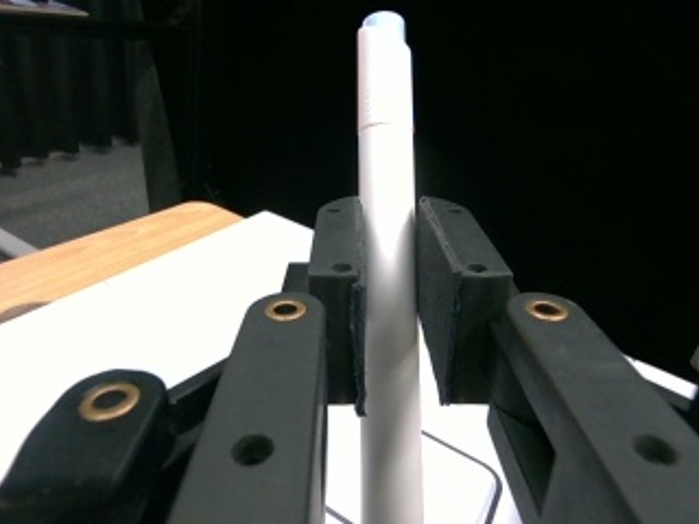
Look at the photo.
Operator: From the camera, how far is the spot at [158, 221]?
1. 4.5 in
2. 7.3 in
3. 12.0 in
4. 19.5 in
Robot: 4.
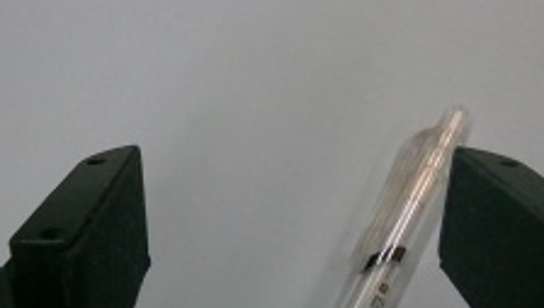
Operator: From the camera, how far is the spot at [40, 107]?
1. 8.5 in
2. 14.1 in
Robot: 1.
